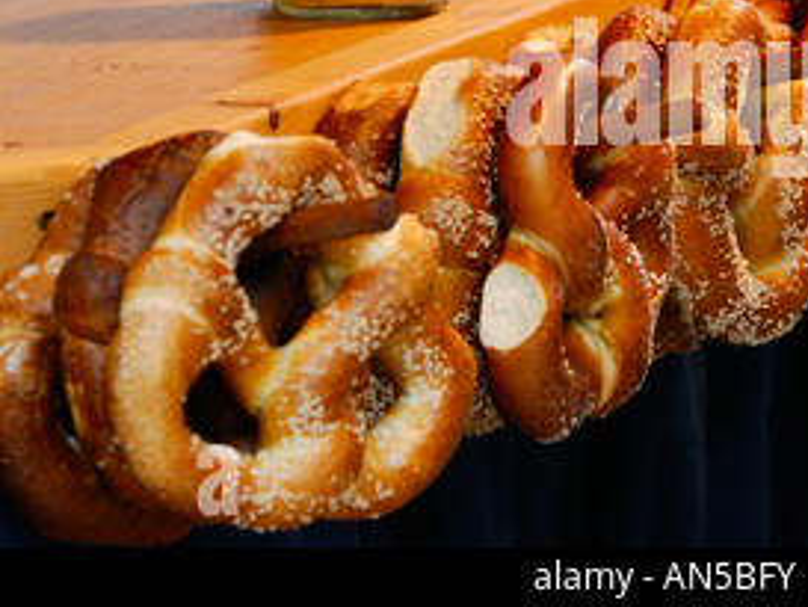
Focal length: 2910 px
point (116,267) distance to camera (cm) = 99.8
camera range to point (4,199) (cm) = 102.5
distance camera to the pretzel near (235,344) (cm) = 100.7
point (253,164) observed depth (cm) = 100.8
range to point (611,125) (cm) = 113.6
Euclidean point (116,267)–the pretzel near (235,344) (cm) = 4.8
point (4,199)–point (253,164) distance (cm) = 9.2
